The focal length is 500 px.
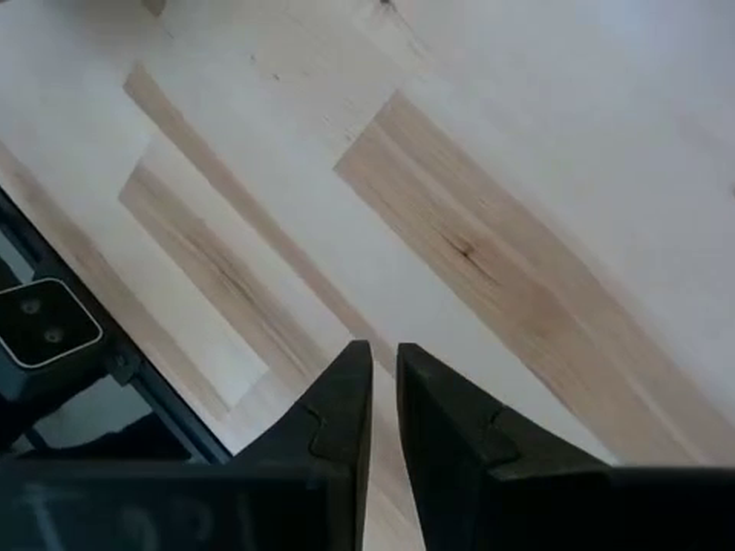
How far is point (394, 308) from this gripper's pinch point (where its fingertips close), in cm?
9.0

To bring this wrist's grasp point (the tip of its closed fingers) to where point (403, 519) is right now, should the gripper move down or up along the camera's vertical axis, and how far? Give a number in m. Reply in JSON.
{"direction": "down", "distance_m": 0.089}

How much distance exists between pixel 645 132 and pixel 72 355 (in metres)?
0.247

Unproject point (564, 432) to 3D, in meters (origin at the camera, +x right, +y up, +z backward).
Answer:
(0.072, -0.058, -0.187)

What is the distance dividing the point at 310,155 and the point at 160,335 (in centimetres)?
12.2

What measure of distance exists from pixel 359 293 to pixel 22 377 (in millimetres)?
150

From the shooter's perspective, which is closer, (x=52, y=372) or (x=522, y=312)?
(x=522, y=312)

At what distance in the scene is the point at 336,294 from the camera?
206 millimetres

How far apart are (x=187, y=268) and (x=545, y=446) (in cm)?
19.9

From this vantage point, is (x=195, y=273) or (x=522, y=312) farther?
(x=195, y=273)

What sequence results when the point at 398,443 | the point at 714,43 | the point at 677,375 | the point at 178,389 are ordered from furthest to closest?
the point at 178,389, the point at 398,443, the point at 677,375, the point at 714,43

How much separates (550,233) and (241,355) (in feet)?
0.472

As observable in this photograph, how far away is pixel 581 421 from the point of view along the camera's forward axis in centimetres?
18.5

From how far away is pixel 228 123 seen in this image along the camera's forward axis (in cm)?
20.6

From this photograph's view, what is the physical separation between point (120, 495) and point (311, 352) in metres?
0.185

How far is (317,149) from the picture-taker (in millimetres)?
195

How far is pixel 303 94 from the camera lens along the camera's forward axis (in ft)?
0.629

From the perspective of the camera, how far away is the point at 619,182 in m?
0.163

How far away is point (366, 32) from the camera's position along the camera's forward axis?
0.587ft

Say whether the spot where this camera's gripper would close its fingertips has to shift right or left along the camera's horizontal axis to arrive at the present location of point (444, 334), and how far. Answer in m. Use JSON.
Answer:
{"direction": "right", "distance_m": 0.025}

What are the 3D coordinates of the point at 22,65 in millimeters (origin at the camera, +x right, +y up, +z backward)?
(-172, 105, -238)

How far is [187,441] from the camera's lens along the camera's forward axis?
0.254 metres

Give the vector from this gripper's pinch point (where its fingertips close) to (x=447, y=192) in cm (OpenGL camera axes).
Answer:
(2.4, 5.0, -7.2)

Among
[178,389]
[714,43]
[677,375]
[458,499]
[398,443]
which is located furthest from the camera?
[178,389]

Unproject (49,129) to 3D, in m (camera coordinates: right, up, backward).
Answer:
(-0.159, 0.073, -0.241)

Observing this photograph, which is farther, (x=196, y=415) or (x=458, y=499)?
(x=196, y=415)

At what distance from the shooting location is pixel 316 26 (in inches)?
7.26
